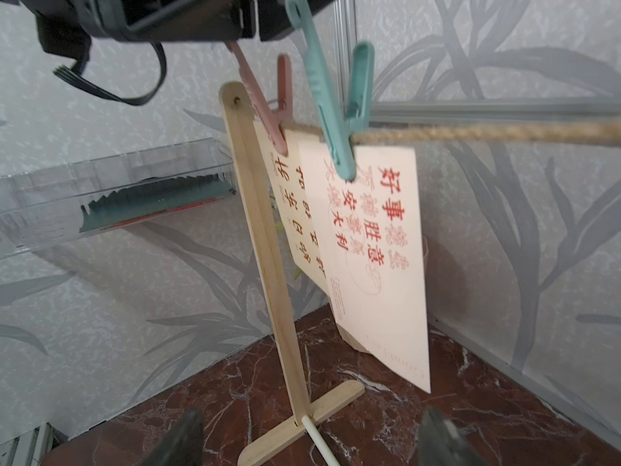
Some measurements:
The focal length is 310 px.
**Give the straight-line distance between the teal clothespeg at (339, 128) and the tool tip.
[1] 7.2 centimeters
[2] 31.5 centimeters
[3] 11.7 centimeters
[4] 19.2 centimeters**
[3] 11.7 centimeters

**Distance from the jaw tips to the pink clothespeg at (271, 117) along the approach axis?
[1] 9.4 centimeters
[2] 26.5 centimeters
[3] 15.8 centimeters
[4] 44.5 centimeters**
[3] 15.8 centimeters

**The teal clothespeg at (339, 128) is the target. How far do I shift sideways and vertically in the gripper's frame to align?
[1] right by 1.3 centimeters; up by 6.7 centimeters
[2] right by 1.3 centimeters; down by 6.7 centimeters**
[1] right by 1.3 centimeters; up by 6.7 centimeters

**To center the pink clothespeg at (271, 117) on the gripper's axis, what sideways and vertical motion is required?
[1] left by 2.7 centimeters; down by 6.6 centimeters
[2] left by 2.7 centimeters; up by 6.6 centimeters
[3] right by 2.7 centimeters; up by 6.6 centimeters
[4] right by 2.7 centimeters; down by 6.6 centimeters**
[2] left by 2.7 centimeters; up by 6.6 centimeters

